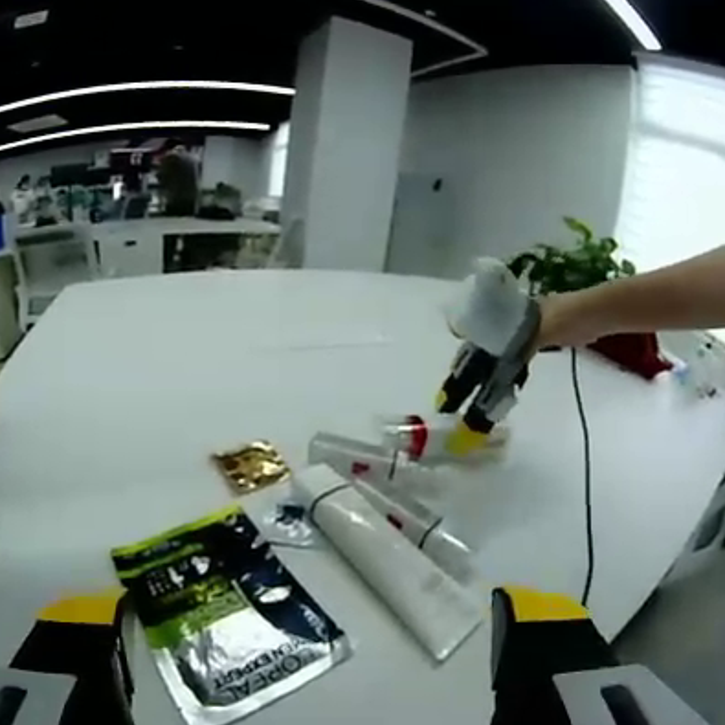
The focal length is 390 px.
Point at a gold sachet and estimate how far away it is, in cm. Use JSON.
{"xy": [250, 467], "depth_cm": 37.4}
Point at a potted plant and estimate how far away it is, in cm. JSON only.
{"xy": [582, 267], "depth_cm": 79.6}
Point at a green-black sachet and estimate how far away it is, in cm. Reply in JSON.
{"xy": [228, 613], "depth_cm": 23.6}
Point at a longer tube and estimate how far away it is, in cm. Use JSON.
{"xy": [391, 568], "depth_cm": 26.8}
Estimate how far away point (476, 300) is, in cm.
29.6
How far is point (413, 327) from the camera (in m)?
0.808
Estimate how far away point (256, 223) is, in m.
2.662
